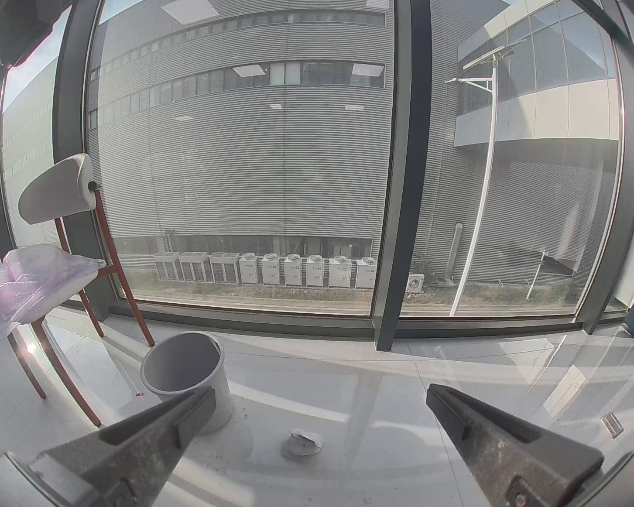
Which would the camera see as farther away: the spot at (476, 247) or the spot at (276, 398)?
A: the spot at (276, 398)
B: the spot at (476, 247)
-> B
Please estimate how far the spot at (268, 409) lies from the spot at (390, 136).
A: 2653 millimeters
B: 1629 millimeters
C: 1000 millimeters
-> C
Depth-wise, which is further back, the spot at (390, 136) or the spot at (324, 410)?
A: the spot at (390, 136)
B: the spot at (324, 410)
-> A
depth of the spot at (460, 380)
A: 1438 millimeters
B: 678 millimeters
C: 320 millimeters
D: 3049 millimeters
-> B
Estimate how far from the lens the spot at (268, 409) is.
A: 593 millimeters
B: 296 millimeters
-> A
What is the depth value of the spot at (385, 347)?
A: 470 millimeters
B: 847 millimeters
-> B
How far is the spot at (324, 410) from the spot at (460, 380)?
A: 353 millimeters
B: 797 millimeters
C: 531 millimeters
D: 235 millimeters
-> C
